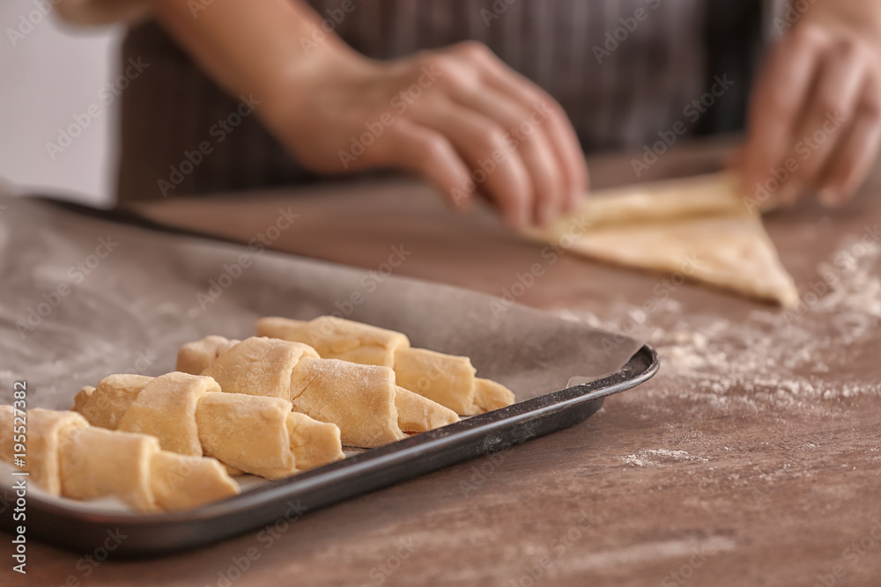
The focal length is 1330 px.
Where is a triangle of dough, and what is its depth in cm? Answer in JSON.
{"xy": [680, 235], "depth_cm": 79.7}
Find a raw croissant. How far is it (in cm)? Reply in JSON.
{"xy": [317, 386], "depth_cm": 51.2}
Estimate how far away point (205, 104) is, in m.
0.965
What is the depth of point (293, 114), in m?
0.823
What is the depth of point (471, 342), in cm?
58.3
